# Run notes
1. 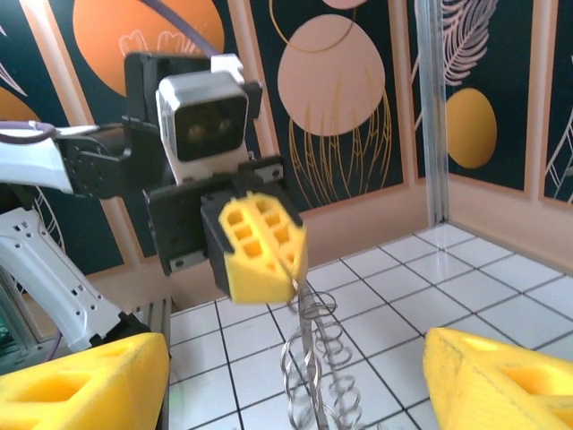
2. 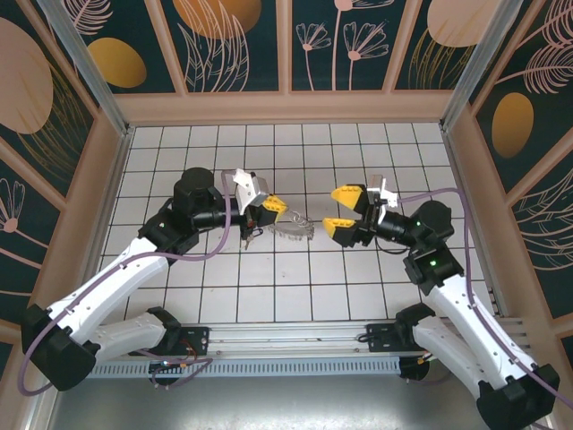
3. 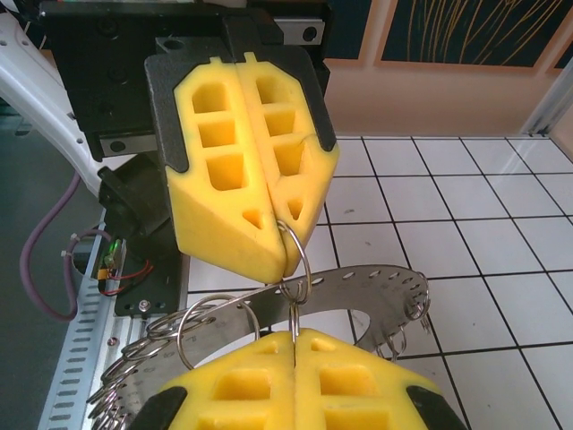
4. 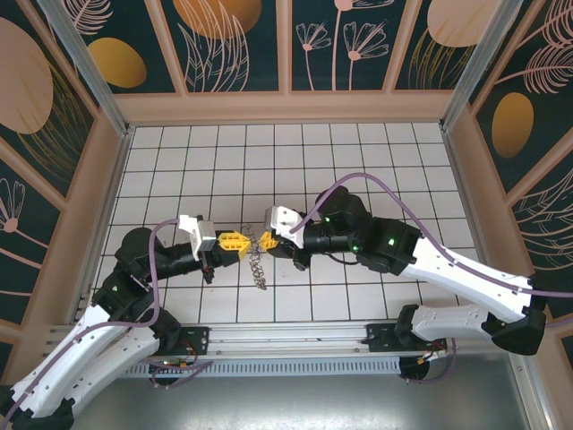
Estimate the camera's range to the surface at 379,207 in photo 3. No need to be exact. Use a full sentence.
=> The camera sees the surface at 379,207 in photo 3 at a depth of 56 cm.
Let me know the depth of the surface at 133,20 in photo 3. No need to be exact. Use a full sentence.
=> Along the camera's viewing axis, the surface at 133,20 in photo 3 is 11 cm out.
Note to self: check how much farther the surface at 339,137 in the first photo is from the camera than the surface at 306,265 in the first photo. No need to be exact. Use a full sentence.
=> The surface at 339,137 in the first photo is farther from the camera than the surface at 306,265 in the first photo by 63 cm.
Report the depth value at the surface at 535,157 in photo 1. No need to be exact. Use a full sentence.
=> The distance between the lens and the surface at 535,157 in photo 1 is 66 cm.
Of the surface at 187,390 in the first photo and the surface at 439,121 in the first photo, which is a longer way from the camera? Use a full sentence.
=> Of the surface at 187,390 in the first photo and the surface at 439,121 in the first photo, the more distant from the viewpoint is the surface at 439,121 in the first photo.
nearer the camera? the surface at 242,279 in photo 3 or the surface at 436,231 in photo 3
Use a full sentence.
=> Between the surface at 242,279 in photo 3 and the surface at 436,231 in photo 3, the lens is nearest to the surface at 242,279 in photo 3.
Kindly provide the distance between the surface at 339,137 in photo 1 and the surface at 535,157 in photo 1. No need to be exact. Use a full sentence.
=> The distance of the surface at 339,137 in photo 1 from the surface at 535,157 in photo 1 is about 39 cm.
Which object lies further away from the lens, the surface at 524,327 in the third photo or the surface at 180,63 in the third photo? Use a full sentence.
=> Of the surface at 524,327 in the third photo and the surface at 180,63 in the third photo, the more distant from the viewpoint is the surface at 524,327 in the third photo.
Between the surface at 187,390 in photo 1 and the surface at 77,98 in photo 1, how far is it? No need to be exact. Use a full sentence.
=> The segment joining the surface at 77,98 in photo 1 and the surface at 187,390 in photo 1 has a length of 56 cm.
